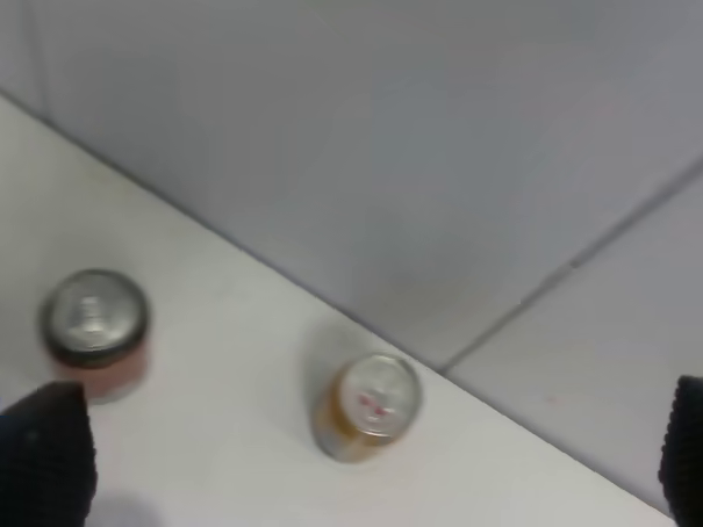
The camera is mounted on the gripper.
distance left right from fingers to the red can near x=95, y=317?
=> Left 16.5 cm.
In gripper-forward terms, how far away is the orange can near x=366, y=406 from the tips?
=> 28.7 cm.
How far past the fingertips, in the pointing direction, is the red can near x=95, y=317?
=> 29.5 cm.
